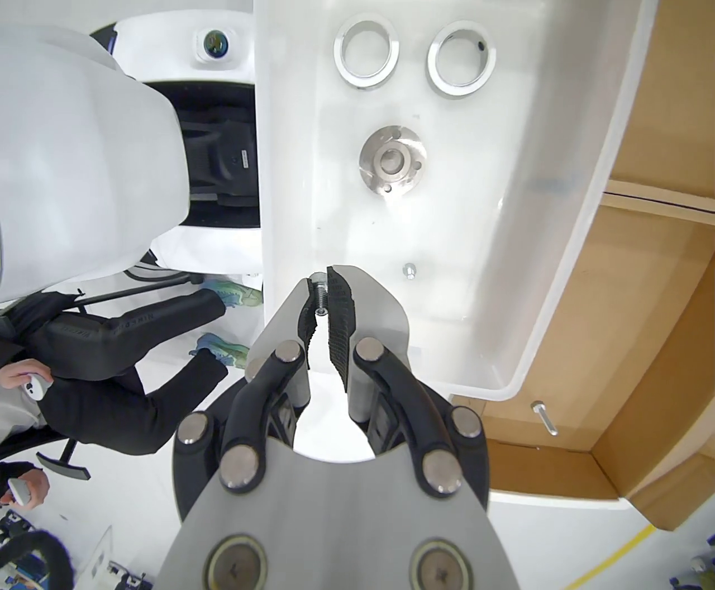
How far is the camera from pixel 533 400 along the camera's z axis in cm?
30.7

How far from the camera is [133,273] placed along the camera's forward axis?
1143 mm

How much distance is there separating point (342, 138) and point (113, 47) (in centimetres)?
69.1

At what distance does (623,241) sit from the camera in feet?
0.736

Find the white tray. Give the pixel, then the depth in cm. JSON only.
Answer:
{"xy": [486, 223], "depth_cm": 23.6}

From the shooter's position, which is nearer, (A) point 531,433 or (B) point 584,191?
(B) point 584,191

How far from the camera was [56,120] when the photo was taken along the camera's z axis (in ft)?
0.552

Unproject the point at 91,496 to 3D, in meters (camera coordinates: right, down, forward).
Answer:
(-2.468, 2.074, 2.373)

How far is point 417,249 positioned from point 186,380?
103.0 cm

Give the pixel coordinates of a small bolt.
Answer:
[319, 293]

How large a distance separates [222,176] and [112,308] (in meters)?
0.982

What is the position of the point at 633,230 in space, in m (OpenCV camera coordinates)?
(0.260, -0.049, 0.219)

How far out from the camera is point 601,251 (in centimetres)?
23.1

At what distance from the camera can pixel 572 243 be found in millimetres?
147

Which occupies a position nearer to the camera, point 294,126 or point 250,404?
point 250,404

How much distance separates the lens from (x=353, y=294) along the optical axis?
0.353 feet

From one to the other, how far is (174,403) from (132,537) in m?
3.159

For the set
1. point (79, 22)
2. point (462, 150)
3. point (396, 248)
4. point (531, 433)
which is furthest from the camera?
point (79, 22)

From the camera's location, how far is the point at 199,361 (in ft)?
3.359
